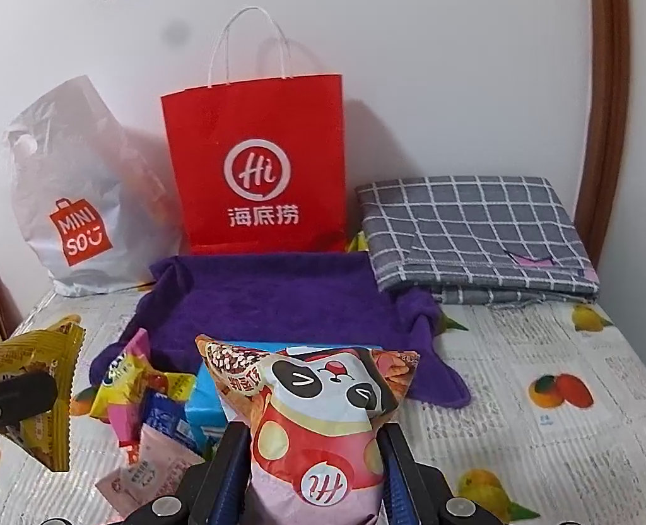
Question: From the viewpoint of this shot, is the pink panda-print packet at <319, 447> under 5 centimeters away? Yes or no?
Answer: No

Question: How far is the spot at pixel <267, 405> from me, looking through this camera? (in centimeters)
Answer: 10.1

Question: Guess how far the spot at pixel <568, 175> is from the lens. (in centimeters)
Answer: 59.4

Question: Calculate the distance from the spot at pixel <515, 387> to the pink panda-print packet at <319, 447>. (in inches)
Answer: 13.1

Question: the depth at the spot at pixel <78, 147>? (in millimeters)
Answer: 412

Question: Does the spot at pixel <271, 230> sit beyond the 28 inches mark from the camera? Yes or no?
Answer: No

